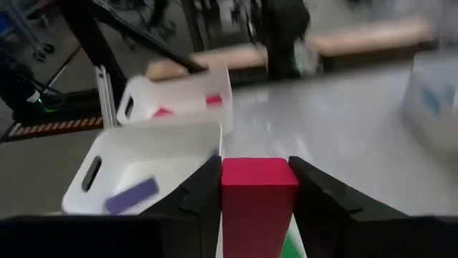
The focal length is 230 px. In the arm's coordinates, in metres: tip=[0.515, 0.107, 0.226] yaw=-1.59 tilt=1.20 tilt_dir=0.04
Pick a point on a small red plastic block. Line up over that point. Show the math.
Small red plastic block: pixel (258, 197)
Where the gripper would land: (250, 167)
Offset right in the image ≈ 0.003 m
Offset up in the image ≈ -0.021 m
Image right, in the arm's axes = (cos(yaw), sin(yaw)) = (cos(-1.59), sin(-1.59)) = (-0.019, -1.000)
Image up, in the arm's axes = (-sin(yaw), cos(yaw)) = (1.000, -0.019)
Move = offset right × image right + offset up × image up = 0.003 × (-0.019, -1.000) + (-0.021) × (1.000, -0.019) = (-0.021, -0.003) m
Goal = tip + move = (0.515, 0.107) + (-0.021, -0.003) = (0.494, 0.104) m
Length of the move = √((-0.021)² + (-0.003)²) = 0.021 m
Lined up already (within 0.02 m)? 0.021 ≥ 0.02, so no
